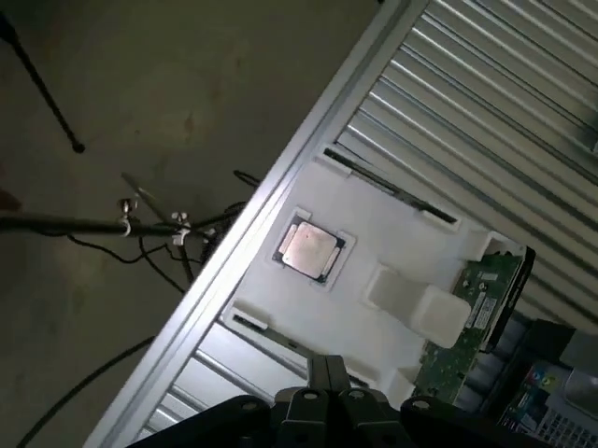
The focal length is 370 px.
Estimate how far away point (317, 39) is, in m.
1.247
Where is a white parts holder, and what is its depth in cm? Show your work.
Position in the image: (428, 310)
Endpoints: (406, 325), (427, 284)
Apparent span = √((427 − 406)² + (325 − 284)²) = 46 px
Real span ≈ 2.6 cm
Depth = focal length × real span ÷ apparent span = 370 × 2.6 ÷ 46 = 20.9 cm
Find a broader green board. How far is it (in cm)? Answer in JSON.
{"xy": [482, 285], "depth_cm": 29.9}
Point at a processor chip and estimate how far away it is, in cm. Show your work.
Position in the image: (308, 249)
Endpoints: (284, 237), (334, 262)
Apparent span = √((334 − 284)² + (262 − 237)²) = 56 px
Real span ≈ 5.0 cm
Depth = focal length × real span ÷ apparent span = 370 × 5.0 ÷ 56 = 33.0 cm
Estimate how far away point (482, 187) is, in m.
0.362
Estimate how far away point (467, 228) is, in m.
0.350
